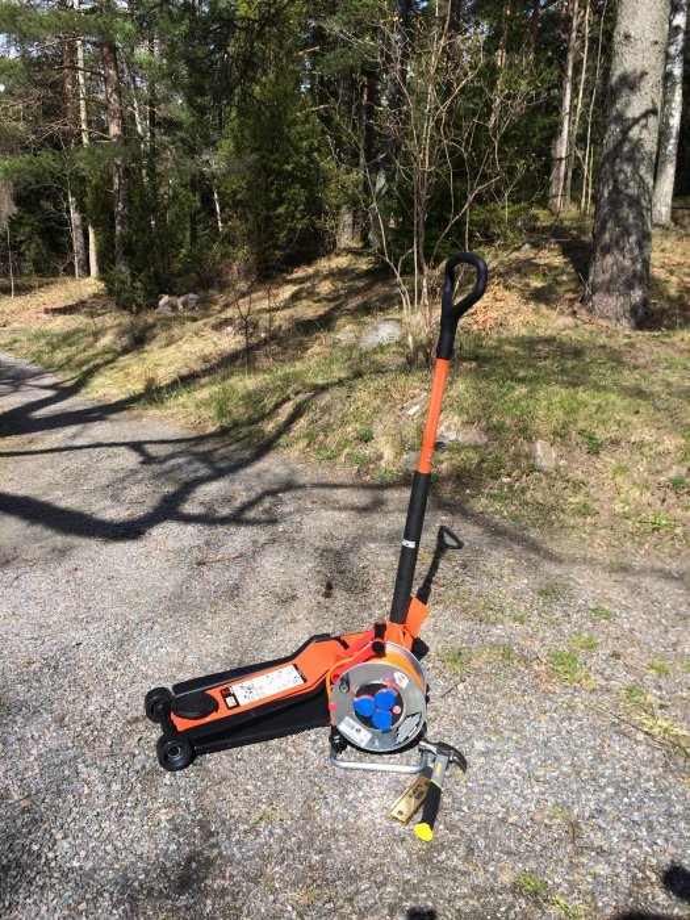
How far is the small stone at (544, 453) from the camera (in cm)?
530.1
